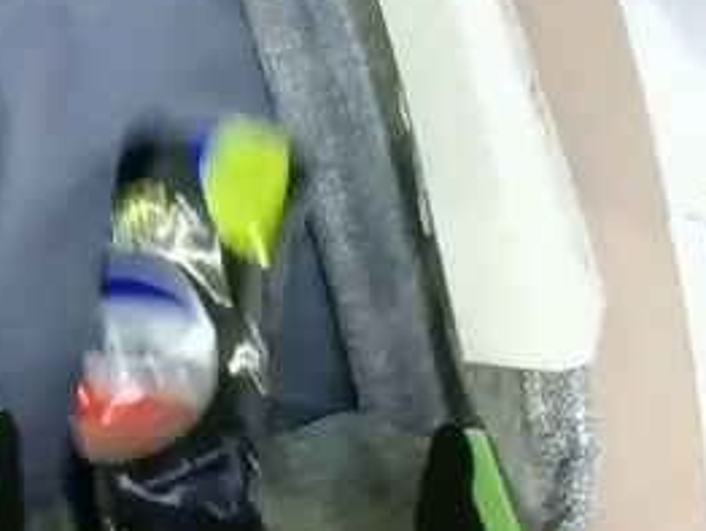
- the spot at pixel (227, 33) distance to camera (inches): 11.2
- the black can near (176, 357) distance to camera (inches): 8.6
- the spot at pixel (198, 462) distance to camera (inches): 8.5
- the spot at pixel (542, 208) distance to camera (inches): 8.4
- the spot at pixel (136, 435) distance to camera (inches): 8.5
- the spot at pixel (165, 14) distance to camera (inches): 11.1
